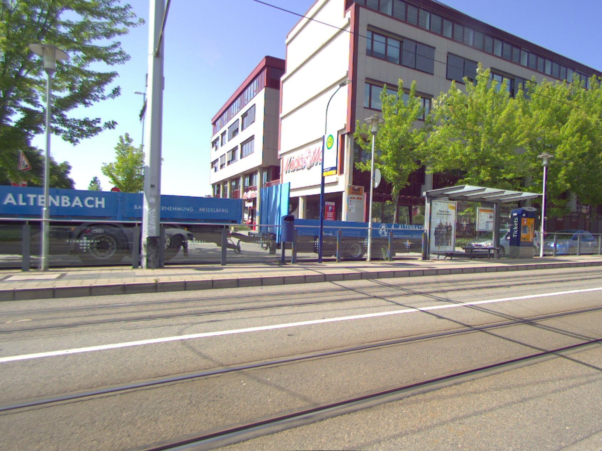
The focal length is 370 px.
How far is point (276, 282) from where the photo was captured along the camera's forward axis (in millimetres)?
7790

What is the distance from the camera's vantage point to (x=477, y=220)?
46.2 ft

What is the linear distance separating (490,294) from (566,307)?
1.23 meters

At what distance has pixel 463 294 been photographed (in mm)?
6924

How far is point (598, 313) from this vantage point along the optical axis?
18.3 ft

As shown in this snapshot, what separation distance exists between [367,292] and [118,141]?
22.2 meters

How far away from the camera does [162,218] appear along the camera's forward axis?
10.2 meters

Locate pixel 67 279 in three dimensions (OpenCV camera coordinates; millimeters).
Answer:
(-4050, 900, 6761)

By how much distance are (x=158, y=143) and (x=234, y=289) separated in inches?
163

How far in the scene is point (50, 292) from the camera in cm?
626

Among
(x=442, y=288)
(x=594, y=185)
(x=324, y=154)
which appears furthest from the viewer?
(x=594, y=185)

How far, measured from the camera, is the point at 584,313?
5.56m

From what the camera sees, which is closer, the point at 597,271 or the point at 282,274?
the point at 282,274

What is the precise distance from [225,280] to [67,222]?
210 inches

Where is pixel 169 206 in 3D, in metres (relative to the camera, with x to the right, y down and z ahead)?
(-3.52, -0.48, 10.25)

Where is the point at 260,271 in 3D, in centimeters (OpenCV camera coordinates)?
(-85, 96, 809)

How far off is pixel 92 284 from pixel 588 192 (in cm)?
3187

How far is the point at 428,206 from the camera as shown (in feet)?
42.1

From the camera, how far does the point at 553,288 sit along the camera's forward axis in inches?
296

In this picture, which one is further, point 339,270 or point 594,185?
point 594,185

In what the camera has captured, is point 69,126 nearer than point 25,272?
No

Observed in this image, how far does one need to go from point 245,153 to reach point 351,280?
40383 millimetres

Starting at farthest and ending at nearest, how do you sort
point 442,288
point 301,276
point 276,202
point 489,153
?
point 489,153, point 276,202, point 301,276, point 442,288
